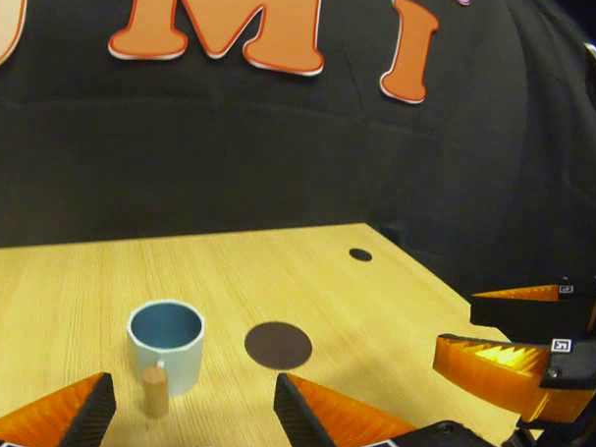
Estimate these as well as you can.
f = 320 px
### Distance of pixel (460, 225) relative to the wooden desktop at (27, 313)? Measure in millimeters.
936 mm

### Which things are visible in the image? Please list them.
Table, light blue cup, wooden cylinder, dark circles, black backdrop, orange letters, black and orange gripper parts

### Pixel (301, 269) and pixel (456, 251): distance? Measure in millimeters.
494 mm

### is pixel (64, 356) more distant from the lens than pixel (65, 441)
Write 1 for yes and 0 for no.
1

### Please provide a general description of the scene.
A light wooden table stands before a black cloth backdrop decorated with large orange letters. On the table are a light blue cup, a small wooden cylinder and two flat dark discs or circular marks. Black and orange gripper parts appear along the lower edge, and another black and orange device is visible on the right.

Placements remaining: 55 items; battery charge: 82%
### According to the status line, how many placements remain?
55 items

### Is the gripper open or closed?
It is open.

